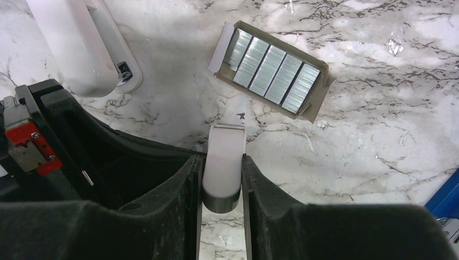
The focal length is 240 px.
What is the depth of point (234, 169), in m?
0.137
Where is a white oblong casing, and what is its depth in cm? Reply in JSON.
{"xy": [63, 17], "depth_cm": 14.2}
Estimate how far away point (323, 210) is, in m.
0.033
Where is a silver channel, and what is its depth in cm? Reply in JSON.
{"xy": [258, 46], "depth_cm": 16.5}
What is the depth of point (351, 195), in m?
0.191
